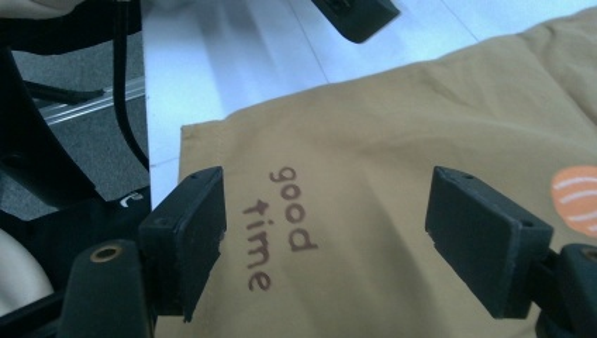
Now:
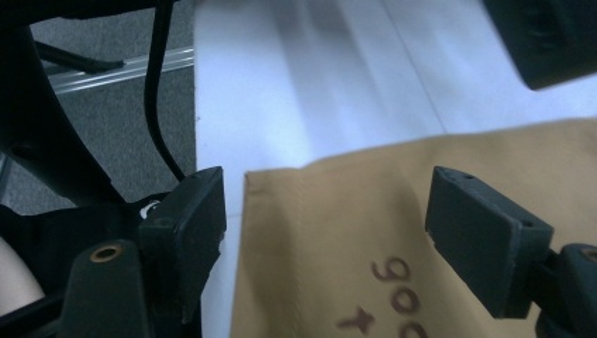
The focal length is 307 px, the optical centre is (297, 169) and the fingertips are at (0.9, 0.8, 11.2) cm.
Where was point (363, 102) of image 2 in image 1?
[265, 72]
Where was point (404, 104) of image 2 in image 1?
[296, 69]
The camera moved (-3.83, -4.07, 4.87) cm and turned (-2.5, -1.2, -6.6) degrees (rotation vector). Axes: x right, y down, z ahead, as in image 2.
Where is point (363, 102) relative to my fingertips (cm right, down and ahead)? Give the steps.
In image 1: (265, 72)
Lens distortion: small
Corrected for the turn = (265, 72) rotated by (2.5, 1.2, 6.6) degrees = (283, 55)
Disparity in x = 283 - 363 = -80 px
Pixels from centre = 283 - 297 = -14 px
Depth = (focal length * move right - pixels from centre * move ahead) / disparity = (307 * (-3.83) - (-14) * 4.87) / (-80) = (-1175.81 - (-68.18)) / (-80) = -1107.63 / (-80) = 13.8 cm
Right of the camera = (x - centre x) * depth / focal length = (363 - 297) * 13.8 / 307 = 3.0 cm
Down from the camera = (y - centre y) * depth / focal length = (102 - 169) * 13.8 / 307 = -3.0 cm
Offset = (right, down, depth) - fingertips = (3.0, -3.0, 13.8) - (0.9, 0.8, 11.2) = (2.1, -3.8, 2.6) cm
Is that point where the fingertips would close? no
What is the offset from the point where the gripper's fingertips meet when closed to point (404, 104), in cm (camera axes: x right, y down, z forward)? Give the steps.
In image 1: (296, 69)
Lens distortion: small
Corrected for the turn = (296, 69) rotated by (2.5, 1.2, 6.6) degrees = (315, 55)
Disparity in x = 315 - 404 = -89 px
Pixels from centre = 315 - 297 = 18 px
Depth = (focal length * move right - pixels from centre * move ahead) / disparity = (307 * (-3.83) - 18 * 4.87) / (-89) = (-1175.81 - 87.66) / (-89) = -1263.47 / (-89) = 14.2 cm
Right of the camera = (x - centre x) * depth / focal length = (404 - 297) * 14.2 / 307 = 4.9 cm
Down from the camera = (y - centre y) * depth / focal length = (104 - 169) * 14.2 / 307 = -3.0 cm
Offset = (right, down, depth) - fingertips = (4.9, -3.0, 14.2) - (0.9, 0.8, 11.2) = (4.0, -3.8, 3.0) cm
Is that point where the fingertips would close? no
